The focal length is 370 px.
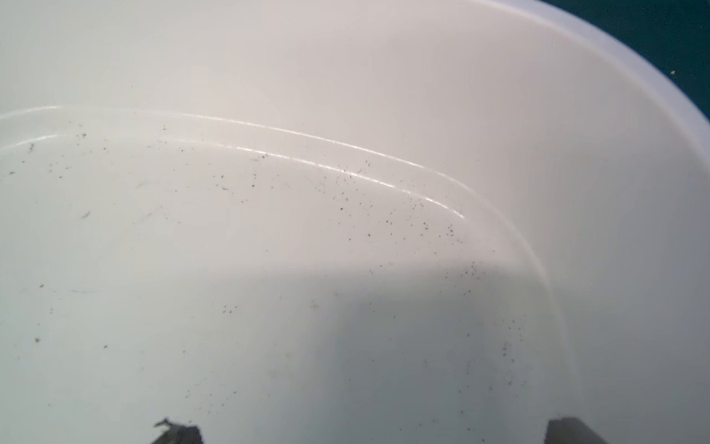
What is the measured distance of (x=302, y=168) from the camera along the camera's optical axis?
186 millimetres

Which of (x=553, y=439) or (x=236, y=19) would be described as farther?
(x=236, y=19)

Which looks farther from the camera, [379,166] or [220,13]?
[379,166]

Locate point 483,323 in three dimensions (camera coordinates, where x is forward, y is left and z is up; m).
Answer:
(0.163, -0.058, -0.042)

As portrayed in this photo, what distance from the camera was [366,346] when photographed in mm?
156

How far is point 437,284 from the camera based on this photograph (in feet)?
0.547

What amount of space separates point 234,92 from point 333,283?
3.48 inches

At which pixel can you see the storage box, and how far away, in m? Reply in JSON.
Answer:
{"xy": [354, 67], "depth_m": 0.145}

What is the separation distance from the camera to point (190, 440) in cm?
9.1

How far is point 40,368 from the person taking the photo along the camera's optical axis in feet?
0.479

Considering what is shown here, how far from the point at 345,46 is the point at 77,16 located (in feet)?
0.328

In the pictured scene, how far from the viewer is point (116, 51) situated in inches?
6.16

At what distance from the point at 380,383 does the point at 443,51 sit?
0.119 metres

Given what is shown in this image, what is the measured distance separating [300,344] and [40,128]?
16.2cm

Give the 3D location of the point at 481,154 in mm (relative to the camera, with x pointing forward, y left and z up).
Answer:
(161, -55, 27)

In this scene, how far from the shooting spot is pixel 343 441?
141mm

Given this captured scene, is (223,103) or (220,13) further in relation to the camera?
(223,103)

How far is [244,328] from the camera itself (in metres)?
0.156
